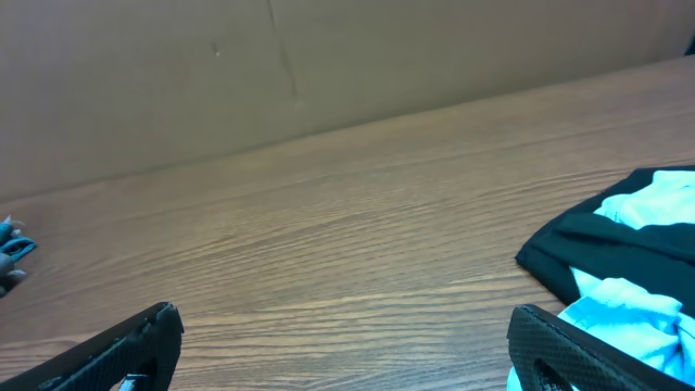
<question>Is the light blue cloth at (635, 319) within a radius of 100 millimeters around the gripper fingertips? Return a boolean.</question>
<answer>False</answer>
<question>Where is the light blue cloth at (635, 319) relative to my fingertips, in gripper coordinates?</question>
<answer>173 millimeters to the right, then 83 millimeters down, then 87 millimeters forward</answer>
